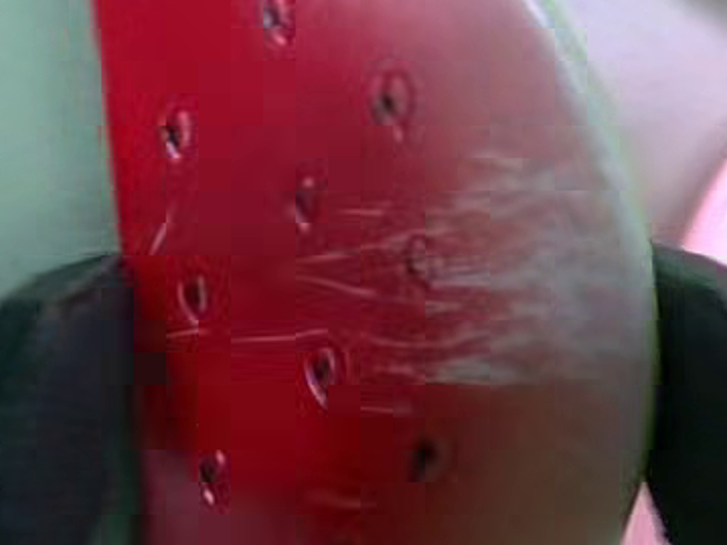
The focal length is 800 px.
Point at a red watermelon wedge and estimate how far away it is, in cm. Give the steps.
Position in the image: (383, 238)
Endpoints: (130, 271), (639, 218)
Apparent size = √((639 − 130)² + (271 − 218)²) = 512 px
Physical size ≈ 5.7 cm
Depth = focal length × physical size ÷ apparent size = 800 × 5.7 ÷ 512 = 8.9 cm
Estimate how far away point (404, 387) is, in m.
0.082
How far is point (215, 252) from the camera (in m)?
0.093
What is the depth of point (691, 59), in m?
0.160
